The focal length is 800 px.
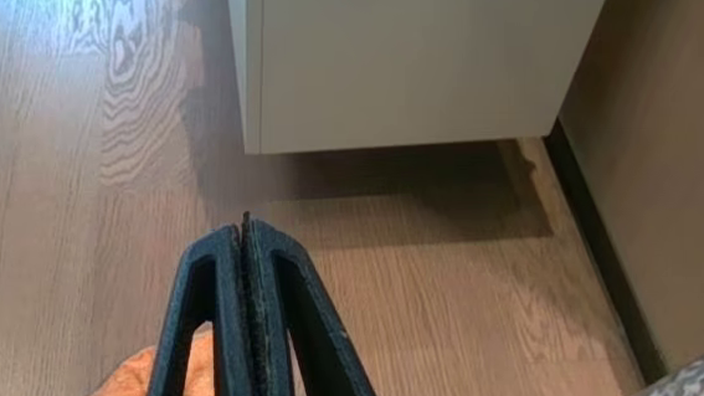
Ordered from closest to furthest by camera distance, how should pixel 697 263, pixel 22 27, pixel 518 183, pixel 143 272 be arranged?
pixel 697 263, pixel 143 272, pixel 518 183, pixel 22 27

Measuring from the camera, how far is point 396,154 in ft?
3.921

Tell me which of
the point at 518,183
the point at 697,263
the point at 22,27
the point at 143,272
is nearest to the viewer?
the point at 697,263

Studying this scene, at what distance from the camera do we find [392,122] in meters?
1.007

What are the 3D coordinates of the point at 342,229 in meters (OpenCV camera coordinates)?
(-0.018, 0.042, 1.084)

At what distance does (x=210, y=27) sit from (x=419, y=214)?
506 millimetres

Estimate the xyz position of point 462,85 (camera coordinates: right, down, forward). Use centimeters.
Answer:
(12.0, -12.8, 98.7)

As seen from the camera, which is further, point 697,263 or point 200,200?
point 200,200

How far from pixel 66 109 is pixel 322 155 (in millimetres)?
397

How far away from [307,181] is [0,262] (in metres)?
0.434

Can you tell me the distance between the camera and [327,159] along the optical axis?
1174 mm

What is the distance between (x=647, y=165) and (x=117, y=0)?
2.917 ft

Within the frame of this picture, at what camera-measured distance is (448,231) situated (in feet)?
3.615

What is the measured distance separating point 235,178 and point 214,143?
7.6 centimetres

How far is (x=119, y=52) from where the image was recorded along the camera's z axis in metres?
1.287

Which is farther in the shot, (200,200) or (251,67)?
(200,200)

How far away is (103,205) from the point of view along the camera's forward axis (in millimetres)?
1064

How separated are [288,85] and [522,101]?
0.933 ft

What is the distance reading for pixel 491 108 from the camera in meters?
1.024

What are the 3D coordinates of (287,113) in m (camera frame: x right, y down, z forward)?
(-0.080, -0.099, 0.962)

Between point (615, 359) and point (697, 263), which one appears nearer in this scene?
point (697, 263)

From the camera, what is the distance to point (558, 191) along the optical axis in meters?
1.174

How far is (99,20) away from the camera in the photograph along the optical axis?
4.393 feet
